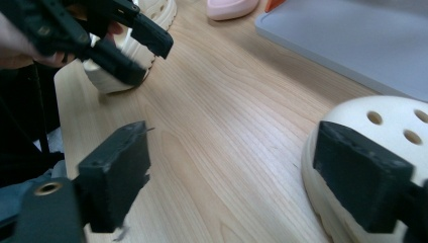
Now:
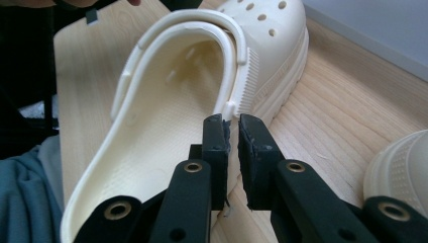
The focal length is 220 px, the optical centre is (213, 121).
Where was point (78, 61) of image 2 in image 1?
[76, 95]
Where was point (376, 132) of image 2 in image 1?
[313, 121]
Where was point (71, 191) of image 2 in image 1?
hidden
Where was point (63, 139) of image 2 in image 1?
[67, 161]
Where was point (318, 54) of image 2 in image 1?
[270, 65]
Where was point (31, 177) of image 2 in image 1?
hidden
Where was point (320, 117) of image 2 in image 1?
[272, 116]
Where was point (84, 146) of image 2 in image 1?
hidden
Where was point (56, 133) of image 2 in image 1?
[62, 157]
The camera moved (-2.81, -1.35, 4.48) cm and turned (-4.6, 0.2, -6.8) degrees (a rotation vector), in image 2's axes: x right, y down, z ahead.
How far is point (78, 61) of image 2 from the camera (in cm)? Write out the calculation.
Same point in image 1: (76, 95)
Lens distortion: small
With the camera's turn undone = (76, 95) rotated by (4.6, -0.2, 6.8) degrees = (78, 60)
Shift in y = 60 − 61 = -1 px, too small to triangulate
Depth by eye ≈ 32.3 cm
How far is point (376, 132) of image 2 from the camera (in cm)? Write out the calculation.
Same point in image 1: (313, 121)
Lens distortion: small
With the camera's turn undone = (313, 121) rotated by (4.6, -0.2, 6.8) degrees = (313, 115)
Shift in x = 313 − 376 = -63 px
Pixels from centre = 313 − 213 = 100 px
Depth = (focal length × move right − pixels from centre × move ahead) ÷ shift = (220 × (-2.81) − 100 × 4.48) ÷ (-63) = (-618.2 − 448) ÷ (-63) = -1066.2 ÷ (-63) = 16.9 cm
